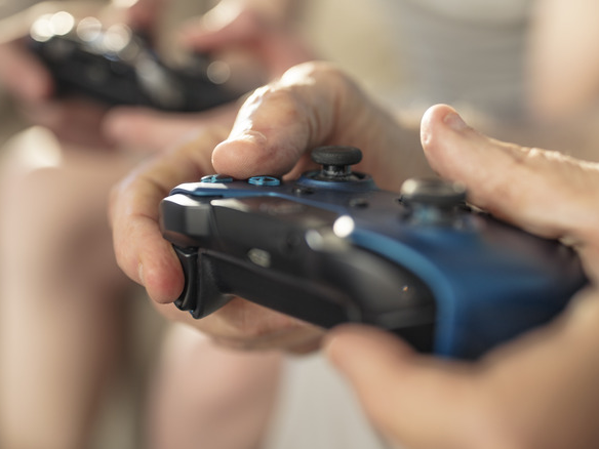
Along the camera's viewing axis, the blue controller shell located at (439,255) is 30.2 cm out.
